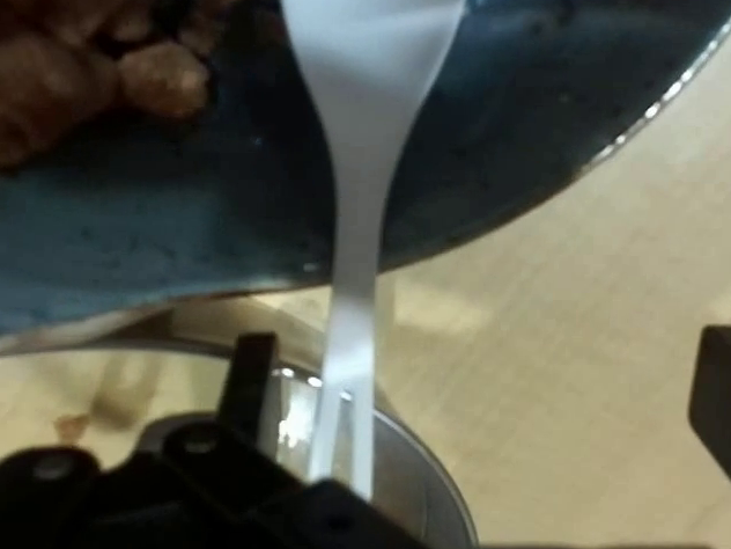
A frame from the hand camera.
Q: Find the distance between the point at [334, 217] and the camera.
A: Somewhere near 15.2 centimeters.
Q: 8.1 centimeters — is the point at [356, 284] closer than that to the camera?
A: no
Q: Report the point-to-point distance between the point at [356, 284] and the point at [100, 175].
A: About 4.8 centimeters, straight-line.
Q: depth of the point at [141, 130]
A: The camera is 14.9 centimeters from the point at [141, 130].
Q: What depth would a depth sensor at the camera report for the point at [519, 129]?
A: About 15.9 centimeters.
